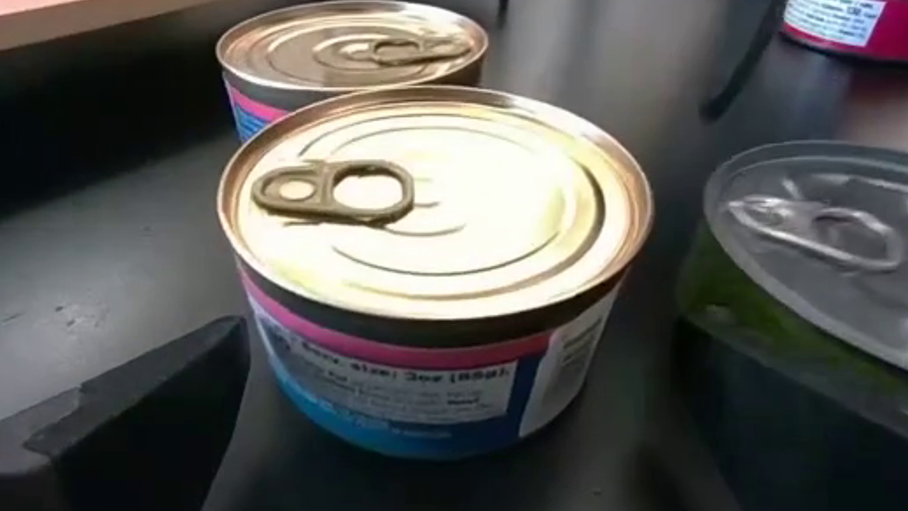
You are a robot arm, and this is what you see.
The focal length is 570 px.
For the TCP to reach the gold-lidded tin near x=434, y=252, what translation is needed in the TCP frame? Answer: Left: 0.6 centimetres, up: 2.1 centimetres and back: 0.8 centimetres.
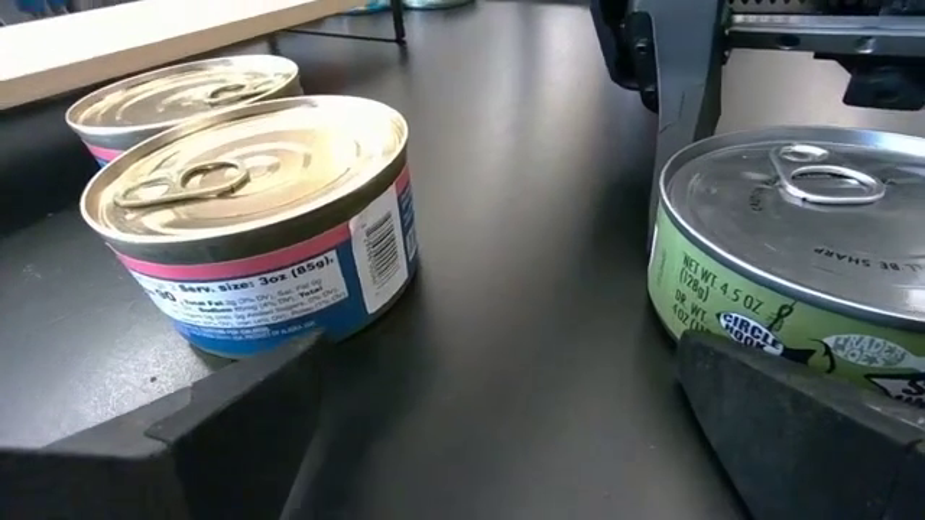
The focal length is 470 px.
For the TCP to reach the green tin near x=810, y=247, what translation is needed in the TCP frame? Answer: Right: 6.1 centimetres, up: 2.6 centimetres and back: 0.5 centimetres.
